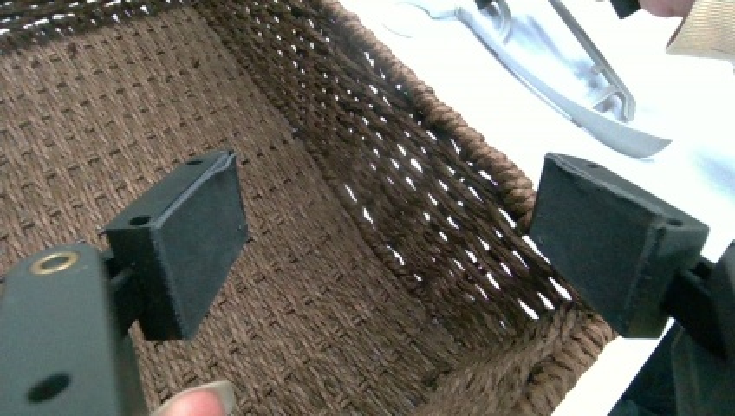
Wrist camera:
woven basket floor visible: Yes
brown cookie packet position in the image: Not found
